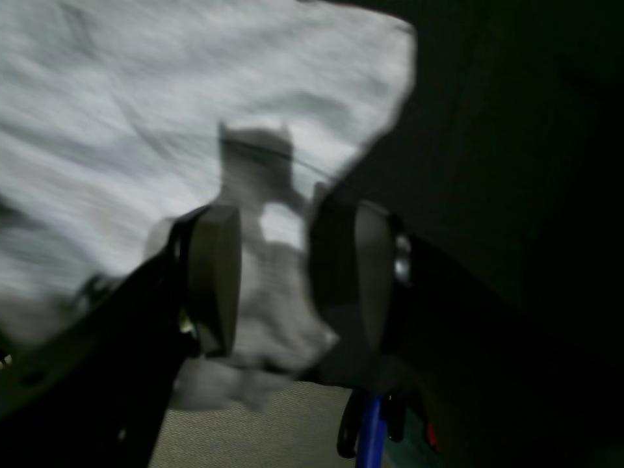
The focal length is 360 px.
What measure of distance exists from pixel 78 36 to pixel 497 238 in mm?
297

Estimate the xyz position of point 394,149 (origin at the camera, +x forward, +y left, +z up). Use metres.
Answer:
(0.237, -0.054, 0.055)

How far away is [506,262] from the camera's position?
0.935ft

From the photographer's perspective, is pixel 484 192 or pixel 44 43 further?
pixel 484 192

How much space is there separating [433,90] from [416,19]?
1.77 inches

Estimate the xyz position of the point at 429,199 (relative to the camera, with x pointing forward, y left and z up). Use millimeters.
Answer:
(253, -82, 24)

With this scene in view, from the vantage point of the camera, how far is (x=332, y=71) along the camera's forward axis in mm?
213

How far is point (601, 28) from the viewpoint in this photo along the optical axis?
28.7 centimetres

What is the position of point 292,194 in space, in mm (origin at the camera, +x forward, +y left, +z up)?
(217, 12, 24)

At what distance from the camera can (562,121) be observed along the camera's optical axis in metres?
0.286

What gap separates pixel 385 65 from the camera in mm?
225

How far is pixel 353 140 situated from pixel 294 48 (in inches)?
2.52

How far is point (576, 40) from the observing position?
0.280 m

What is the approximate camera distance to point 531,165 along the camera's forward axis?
0.281 meters

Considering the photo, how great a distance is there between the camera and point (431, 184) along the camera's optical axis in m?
0.251

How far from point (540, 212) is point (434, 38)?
0.518 ft

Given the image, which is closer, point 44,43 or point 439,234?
point 44,43

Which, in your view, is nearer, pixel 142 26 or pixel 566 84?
pixel 142 26

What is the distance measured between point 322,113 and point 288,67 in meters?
0.032

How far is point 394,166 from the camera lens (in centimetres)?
23.9

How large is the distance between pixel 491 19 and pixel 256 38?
167 millimetres
